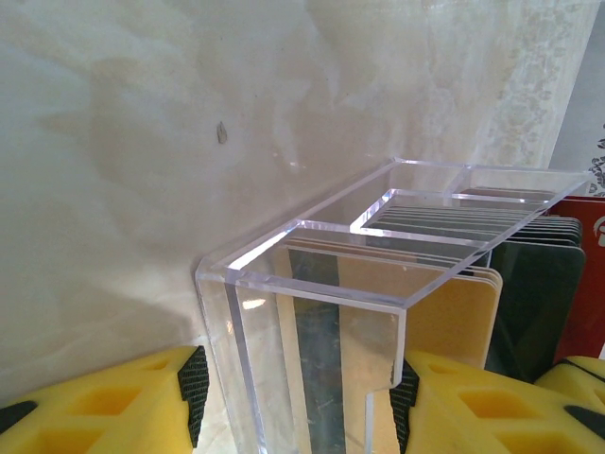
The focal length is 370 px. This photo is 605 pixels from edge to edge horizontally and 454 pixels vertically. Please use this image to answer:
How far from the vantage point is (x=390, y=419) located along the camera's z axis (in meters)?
0.093

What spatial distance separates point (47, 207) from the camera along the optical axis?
0.207 feet

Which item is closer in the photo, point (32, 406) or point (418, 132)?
point (32, 406)

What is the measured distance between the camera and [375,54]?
4.84 inches

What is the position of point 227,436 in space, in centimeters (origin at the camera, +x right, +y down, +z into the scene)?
(-2.2, 6.5, 11.6)

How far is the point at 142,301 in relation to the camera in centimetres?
8.1

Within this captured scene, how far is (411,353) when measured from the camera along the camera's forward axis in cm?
8.5

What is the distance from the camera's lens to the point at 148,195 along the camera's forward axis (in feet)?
0.250

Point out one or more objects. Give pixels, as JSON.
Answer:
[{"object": "clear acrylic rack", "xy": [256, 359]}]

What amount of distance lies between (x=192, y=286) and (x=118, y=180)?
0.104 feet

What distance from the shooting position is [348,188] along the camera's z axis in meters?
0.130

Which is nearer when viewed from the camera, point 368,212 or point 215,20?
point 215,20

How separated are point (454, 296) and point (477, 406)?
2.3cm

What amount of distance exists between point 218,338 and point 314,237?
0.038 meters

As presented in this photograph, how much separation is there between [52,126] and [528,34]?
297mm

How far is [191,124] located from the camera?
79 mm

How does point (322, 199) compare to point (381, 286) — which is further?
point (322, 199)

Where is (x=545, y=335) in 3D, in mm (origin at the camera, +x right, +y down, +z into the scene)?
(67, 28, 99)
